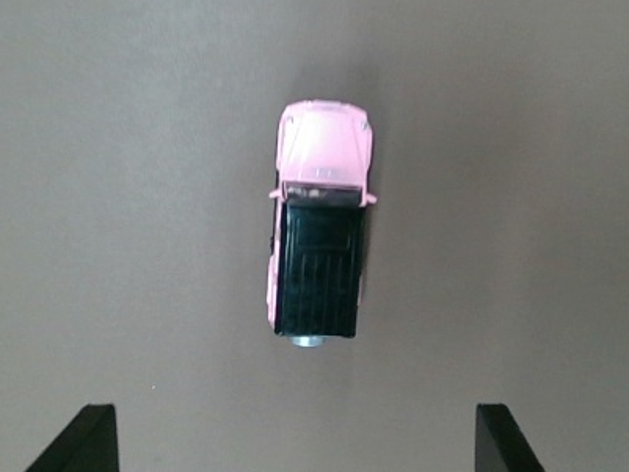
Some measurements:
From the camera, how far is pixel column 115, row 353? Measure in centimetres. That's 36.3 centimetres.
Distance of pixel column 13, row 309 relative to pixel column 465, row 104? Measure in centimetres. They're about 28.4 centimetres apart.
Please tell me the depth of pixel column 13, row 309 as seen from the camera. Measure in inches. Around 13.9 inches.
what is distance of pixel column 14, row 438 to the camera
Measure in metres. Somewhere near 0.370 metres.
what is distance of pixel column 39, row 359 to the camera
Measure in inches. Somewhere near 14.2 inches.
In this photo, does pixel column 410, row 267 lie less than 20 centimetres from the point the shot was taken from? No.
